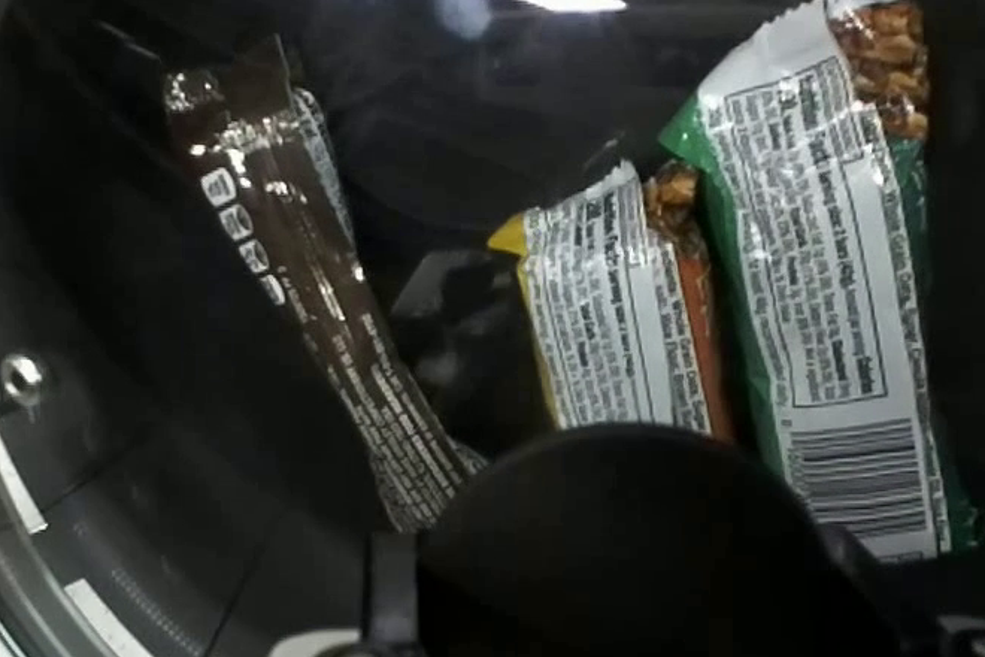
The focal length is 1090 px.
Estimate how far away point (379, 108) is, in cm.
25.6
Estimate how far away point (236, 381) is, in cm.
29.2
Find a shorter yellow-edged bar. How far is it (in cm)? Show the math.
Position in the image: (615, 308)
Edge pixels: (532, 321), (712, 297)
Size in the image = √((712 - 532)² + (321 - 297)²) = 182 px
True size ≈ 3.9 cm
Depth = focal length × true size / size in the image = 1090 × 3.9 / 182 = 23.4 cm
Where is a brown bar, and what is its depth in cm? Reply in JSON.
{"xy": [339, 308], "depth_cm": 24.9}
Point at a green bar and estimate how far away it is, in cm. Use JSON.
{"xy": [832, 265], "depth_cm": 22.2}
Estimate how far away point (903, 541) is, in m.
0.251
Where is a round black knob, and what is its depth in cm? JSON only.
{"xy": [615, 584], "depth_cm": 15.4}
